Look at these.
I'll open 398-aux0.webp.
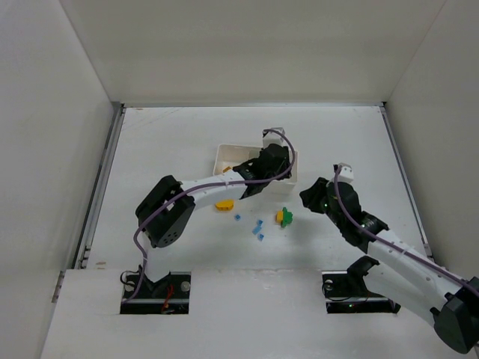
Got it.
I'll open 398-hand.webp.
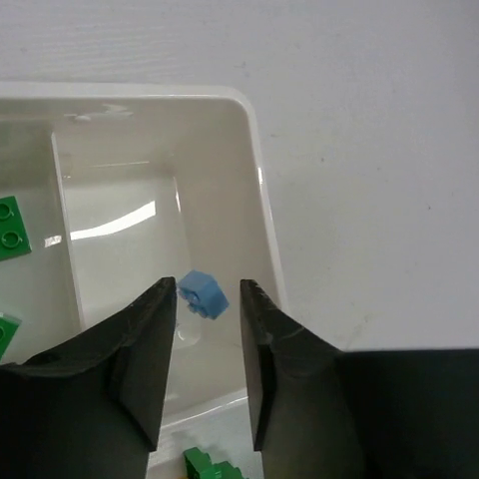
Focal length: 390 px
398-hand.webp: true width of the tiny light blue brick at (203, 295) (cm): 2.3
